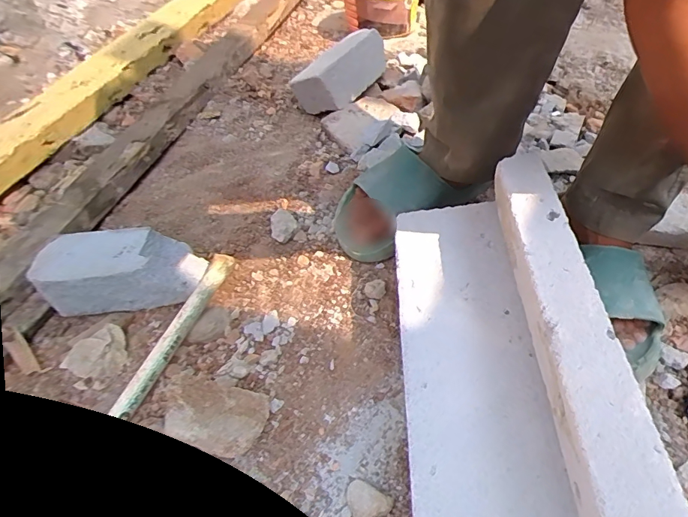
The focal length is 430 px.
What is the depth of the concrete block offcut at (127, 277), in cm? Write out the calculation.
Opposite edges: (27, 279), (207, 261)
True size ≈ 23.2 cm
Size in pixels = √((207 − 27)² + (279 − 261)²) = 181 px
Depth = focal length × true size ÷ size in pixels = 430 × 23.2 ÷ 181 = 55.1 cm
